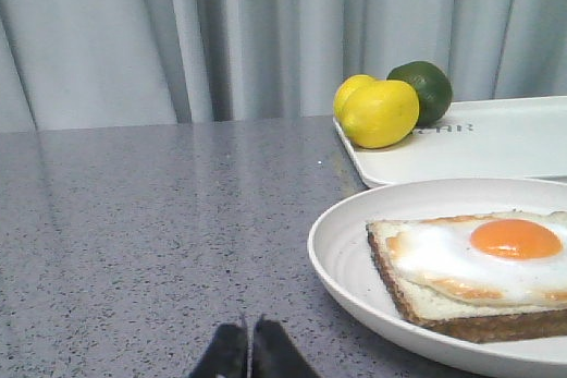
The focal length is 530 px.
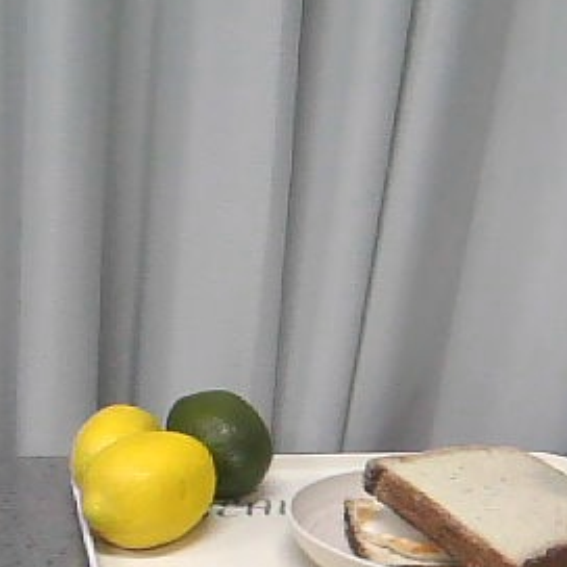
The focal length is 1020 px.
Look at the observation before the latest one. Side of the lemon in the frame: right.
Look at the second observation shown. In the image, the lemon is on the left.
